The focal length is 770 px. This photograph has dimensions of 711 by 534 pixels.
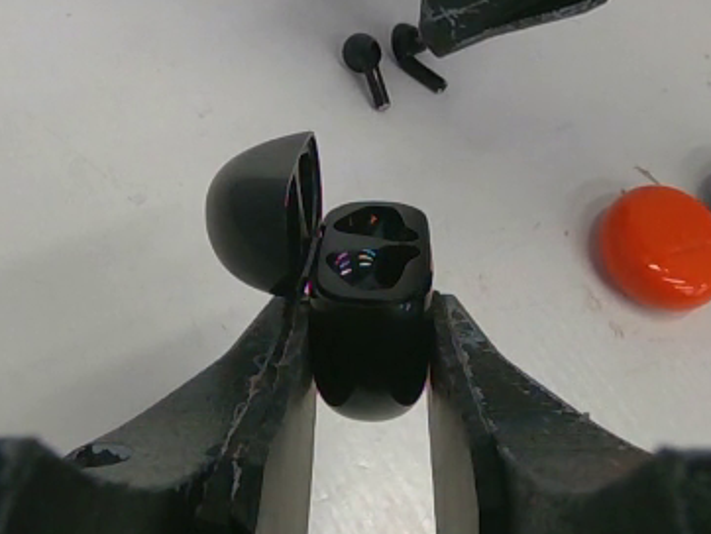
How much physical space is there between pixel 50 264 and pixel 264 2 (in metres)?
0.14

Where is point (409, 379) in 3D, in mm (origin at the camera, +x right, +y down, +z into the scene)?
(9, 18, 127)

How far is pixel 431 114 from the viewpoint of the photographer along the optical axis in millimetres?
300

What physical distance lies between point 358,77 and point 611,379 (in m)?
0.15

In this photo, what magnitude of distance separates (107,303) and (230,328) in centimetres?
3.9

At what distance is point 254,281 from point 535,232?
6.95 inches

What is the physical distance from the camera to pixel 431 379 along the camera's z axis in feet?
0.43

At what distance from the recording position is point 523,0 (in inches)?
9.37

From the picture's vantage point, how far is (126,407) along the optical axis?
228mm

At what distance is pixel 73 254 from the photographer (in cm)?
24.4

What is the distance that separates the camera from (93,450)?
3.01 inches

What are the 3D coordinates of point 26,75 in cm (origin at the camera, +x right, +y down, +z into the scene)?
(-11.5, -6.7, 26.7)

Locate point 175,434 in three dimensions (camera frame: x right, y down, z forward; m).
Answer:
(-0.019, 0.017, 0.082)

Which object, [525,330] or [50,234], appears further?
[525,330]

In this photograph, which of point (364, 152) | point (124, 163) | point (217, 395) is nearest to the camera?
point (217, 395)

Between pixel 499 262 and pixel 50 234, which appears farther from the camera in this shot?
pixel 499 262

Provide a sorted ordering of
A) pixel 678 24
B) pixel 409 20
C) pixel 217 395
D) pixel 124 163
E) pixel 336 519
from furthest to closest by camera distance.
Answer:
pixel 678 24
pixel 409 20
pixel 124 163
pixel 336 519
pixel 217 395

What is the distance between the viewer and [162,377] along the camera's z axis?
0.767 ft

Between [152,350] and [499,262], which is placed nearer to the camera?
[152,350]

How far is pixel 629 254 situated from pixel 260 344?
0.633ft

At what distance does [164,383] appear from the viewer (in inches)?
9.18

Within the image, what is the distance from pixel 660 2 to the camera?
0.36 meters
